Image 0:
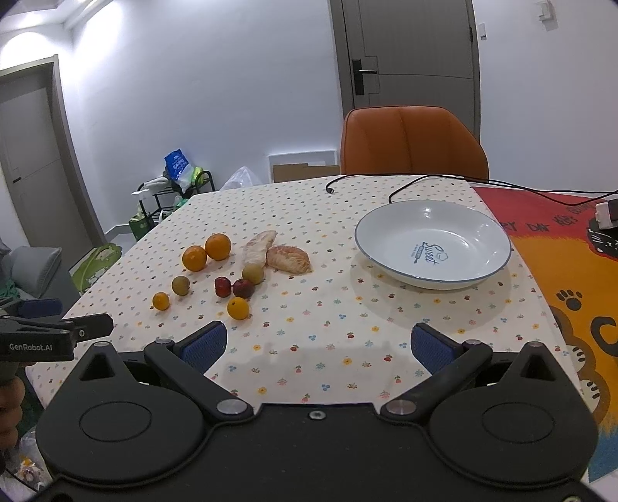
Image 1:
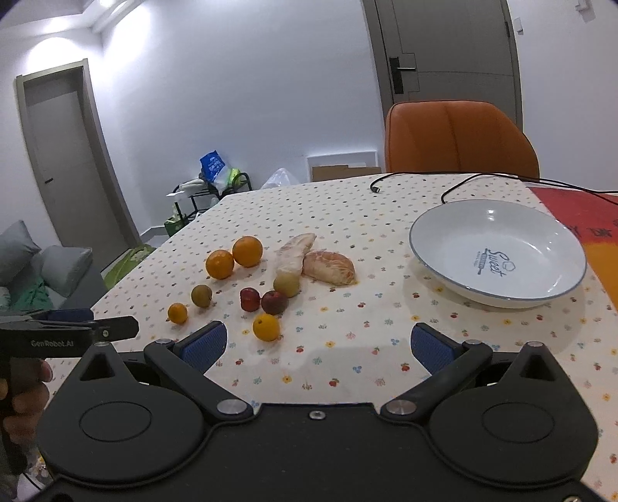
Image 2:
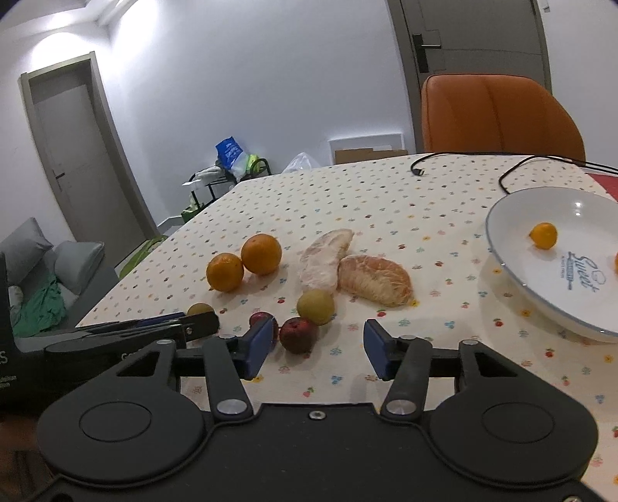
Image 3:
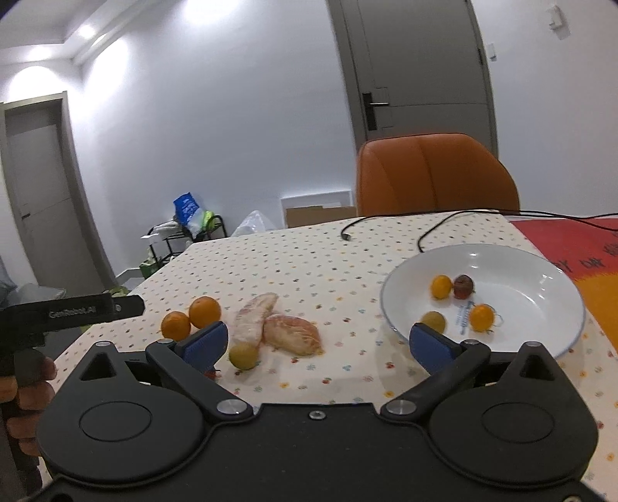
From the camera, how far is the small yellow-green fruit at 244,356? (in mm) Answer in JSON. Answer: {"value_mm": 248}
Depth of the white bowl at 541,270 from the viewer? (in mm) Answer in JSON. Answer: {"value_mm": 250}
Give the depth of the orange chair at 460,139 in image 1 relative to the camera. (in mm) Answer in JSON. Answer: {"value_mm": 674}
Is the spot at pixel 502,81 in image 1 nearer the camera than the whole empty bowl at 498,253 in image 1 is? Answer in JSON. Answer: {"value": false}
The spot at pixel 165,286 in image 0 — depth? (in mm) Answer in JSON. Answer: {"value_mm": 384}
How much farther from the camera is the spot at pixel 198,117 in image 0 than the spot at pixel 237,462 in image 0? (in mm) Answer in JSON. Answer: {"value_mm": 1717}
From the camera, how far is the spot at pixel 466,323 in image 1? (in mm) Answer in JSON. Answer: {"value_mm": 228}
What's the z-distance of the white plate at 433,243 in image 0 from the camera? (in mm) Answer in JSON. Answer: {"value_mm": 386}
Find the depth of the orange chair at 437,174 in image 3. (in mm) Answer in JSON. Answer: {"value_mm": 696}
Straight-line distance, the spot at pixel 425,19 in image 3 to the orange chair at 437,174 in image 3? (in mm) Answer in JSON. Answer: {"value_mm": 1310}
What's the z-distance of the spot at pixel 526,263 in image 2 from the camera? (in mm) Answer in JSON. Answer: {"value_mm": 198}
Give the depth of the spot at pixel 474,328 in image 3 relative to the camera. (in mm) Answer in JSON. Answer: {"value_mm": 230}
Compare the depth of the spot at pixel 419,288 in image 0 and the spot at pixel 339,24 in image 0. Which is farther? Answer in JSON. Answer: {"value": "spot at pixel 339,24 in image 0"}
